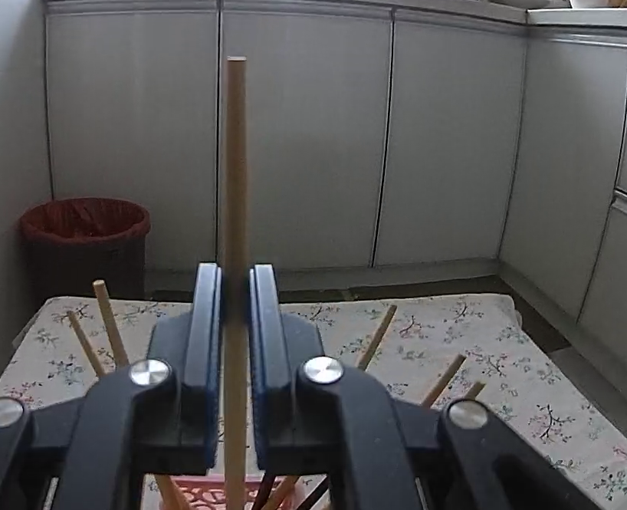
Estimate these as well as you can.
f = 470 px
Question: What depth does the camera see the spot at [103, 152] at?
A. 0.569 metres
B. 0.962 metres
Answer: B. 0.962 metres

Question: farther from camera: the spot at [503, 345] than the spot at [349, 145]?
A. Yes
B. No
Answer: B. No

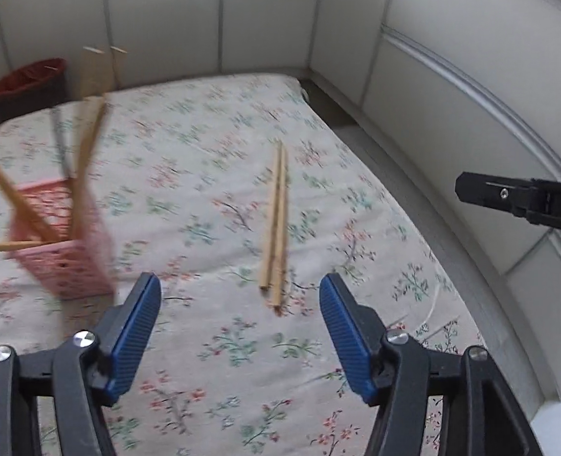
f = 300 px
Question: What depth does the camera see the spot at [380, 24] at?
A. 0.210 metres
B. 0.396 metres
C. 0.747 metres
D. 0.111 metres
Answer: C. 0.747 metres

Question: farther from camera: the spot at [429, 96] than the spot at [303, 153]?
A. Yes
B. No
Answer: A. Yes

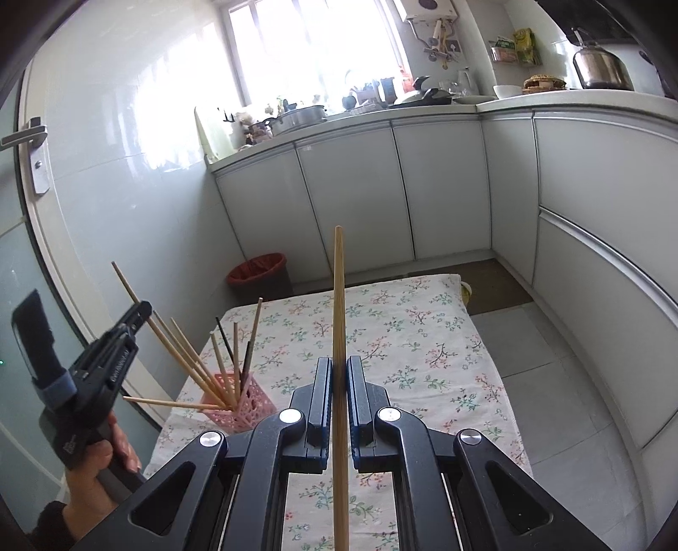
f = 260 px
Question: What depth does the camera see the spot at [537, 207] at?
A. 0.647 metres
B. 3.687 metres
C. 1.156 metres
D. 2.064 metres
Answer: A. 0.647 metres

Question: farther from camera: the spot at [432, 262] than the spot at [346, 123]?
A. No
B. Yes
Answer: B. Yes

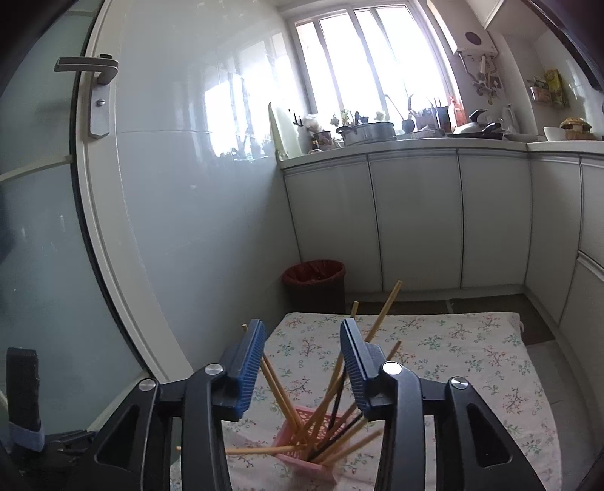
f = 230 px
Question: What depth does the camera see the spot at [380, 372] at?
A. 0.007 metres
B. 0.016 metres
C. 0.074 metres
D. 0.034 metres
Answer: C. 0.074 metres

Question: farther from camera: the spot at [407, 271] than the spot at [171, 351]?
A. No
B. Yes
Answer: B. Yes

